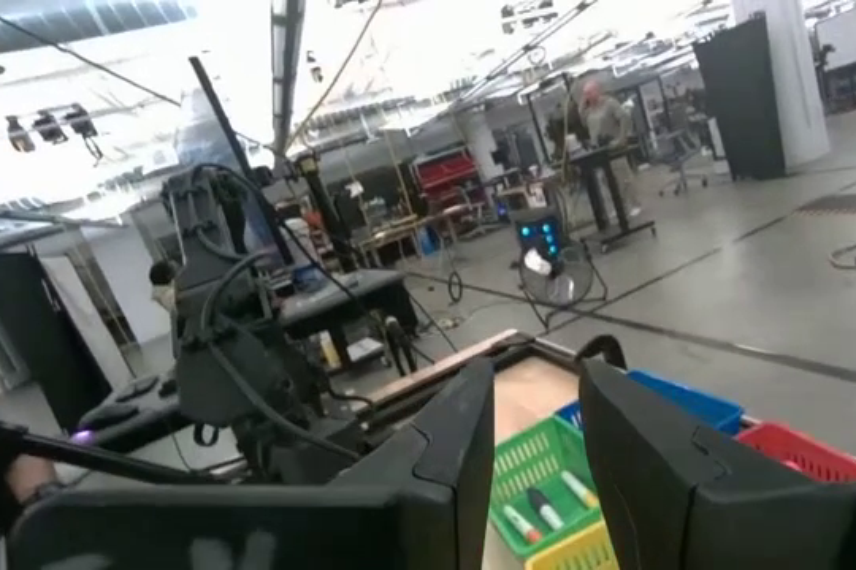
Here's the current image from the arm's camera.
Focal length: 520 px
Q1. Is the yellow marker at (582, 491) more or less of a hazard to an arm working on the right side of the view than to one on the left?
A1. more

Q2. In a left-right flipped copy of this image, is the gripper to the left or right of the yellow marker at (582, 491)?
A2. right

